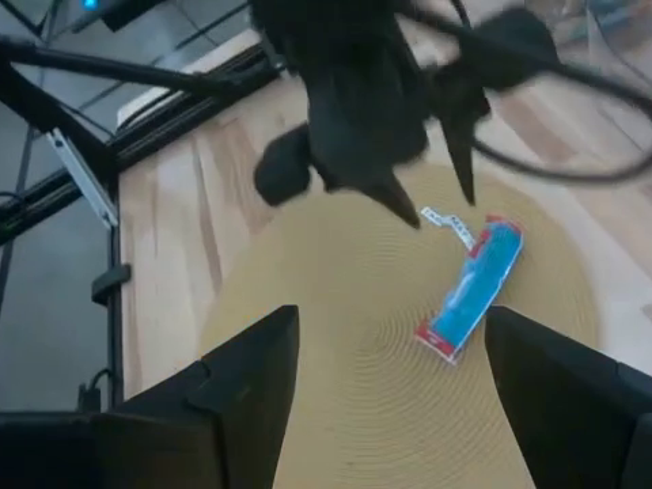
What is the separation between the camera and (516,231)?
37.3 cm

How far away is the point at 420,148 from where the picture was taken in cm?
21.2

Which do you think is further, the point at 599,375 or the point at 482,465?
the point at 482,465

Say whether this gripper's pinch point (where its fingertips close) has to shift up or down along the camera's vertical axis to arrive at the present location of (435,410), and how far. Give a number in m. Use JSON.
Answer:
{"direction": "down", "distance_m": 0.112}

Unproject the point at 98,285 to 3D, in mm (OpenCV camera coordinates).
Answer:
(-288, 53, 576)

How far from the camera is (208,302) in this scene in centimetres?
49.8

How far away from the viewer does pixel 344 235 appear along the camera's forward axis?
18.36 inches

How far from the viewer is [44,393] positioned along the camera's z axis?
5.724 ft

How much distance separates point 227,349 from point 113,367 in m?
0.50

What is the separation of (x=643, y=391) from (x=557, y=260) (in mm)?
334

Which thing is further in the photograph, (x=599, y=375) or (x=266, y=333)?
(x=266, y=333)

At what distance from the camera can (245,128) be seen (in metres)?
0.64

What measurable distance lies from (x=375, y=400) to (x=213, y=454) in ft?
1.08

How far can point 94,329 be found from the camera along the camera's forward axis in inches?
22.41

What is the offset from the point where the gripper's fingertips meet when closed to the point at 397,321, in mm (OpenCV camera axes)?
(47, 50, 285)

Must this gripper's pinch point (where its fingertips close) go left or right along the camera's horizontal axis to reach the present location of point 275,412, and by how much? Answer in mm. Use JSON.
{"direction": "left", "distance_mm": 27}

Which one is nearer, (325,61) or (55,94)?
(325,61)

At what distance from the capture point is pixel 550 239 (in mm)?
372

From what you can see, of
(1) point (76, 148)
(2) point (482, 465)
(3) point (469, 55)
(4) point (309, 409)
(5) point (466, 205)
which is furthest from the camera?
(1) point (76, 148)

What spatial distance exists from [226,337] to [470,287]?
253 millimetres

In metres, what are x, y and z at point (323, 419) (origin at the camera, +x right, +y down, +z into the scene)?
(-0.001, 0.149, 0.377)

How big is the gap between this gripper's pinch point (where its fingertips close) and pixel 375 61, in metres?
0.15

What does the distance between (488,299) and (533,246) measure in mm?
71

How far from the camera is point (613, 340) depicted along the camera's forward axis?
31.5 centimetres

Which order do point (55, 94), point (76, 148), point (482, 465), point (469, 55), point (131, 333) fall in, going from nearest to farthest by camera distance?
point (469, 55)
point (482, 465)
point (131, 333)
point (55, 94)
point (76, 148)

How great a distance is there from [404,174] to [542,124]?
0.15m

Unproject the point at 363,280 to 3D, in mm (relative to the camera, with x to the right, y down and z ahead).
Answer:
(37, 35, 429)
